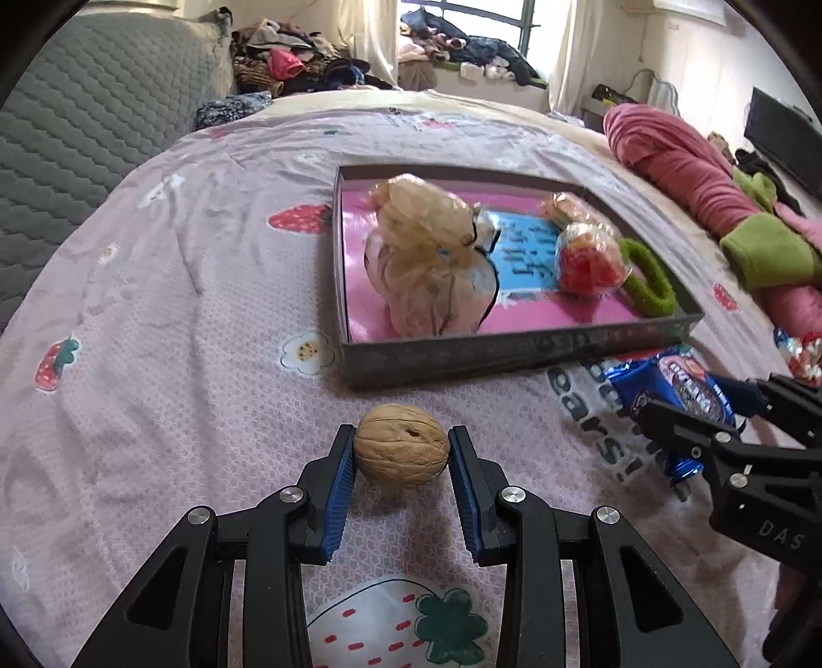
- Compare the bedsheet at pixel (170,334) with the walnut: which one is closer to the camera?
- The walnut.
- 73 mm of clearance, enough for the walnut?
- Yes.
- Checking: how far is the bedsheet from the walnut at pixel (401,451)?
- 169 mm.
